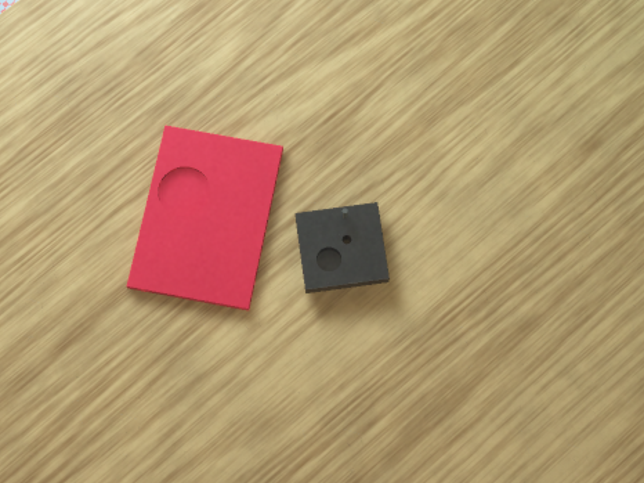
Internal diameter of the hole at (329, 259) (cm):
2.5cm
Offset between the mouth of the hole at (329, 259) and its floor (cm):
1.1cm
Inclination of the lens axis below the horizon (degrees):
74 deg
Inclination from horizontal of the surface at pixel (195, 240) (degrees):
0 deg
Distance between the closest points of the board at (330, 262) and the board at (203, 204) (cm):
2.7cm
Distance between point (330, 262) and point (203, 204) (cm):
14.5cm
